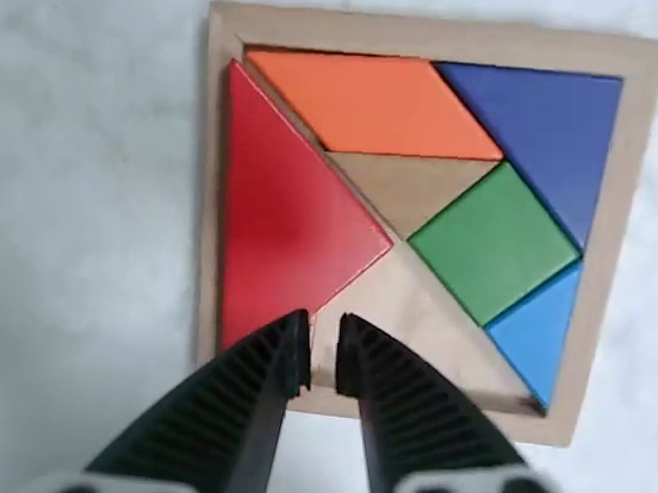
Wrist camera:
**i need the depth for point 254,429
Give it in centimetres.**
Maybe 9.5 centimetres.

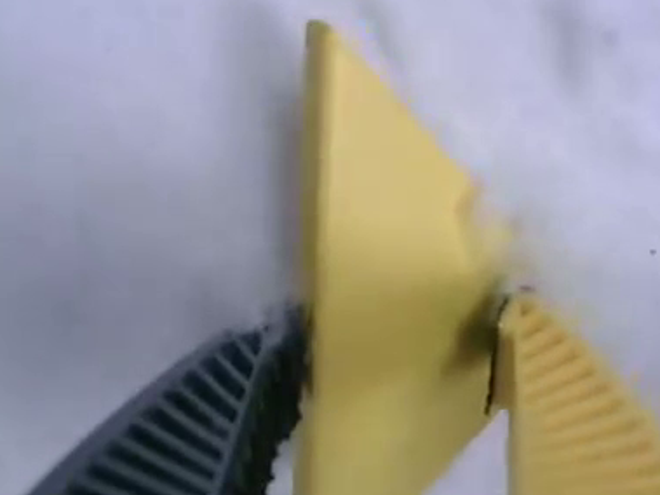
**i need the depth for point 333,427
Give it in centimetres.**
Maybe 12.5 centimetres.

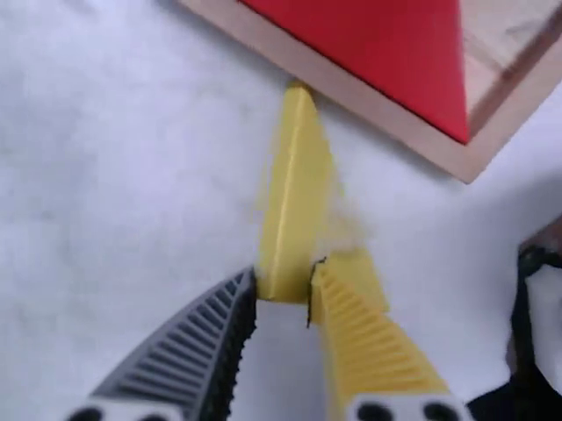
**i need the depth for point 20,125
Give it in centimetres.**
Maybe 13.2 centimetres.

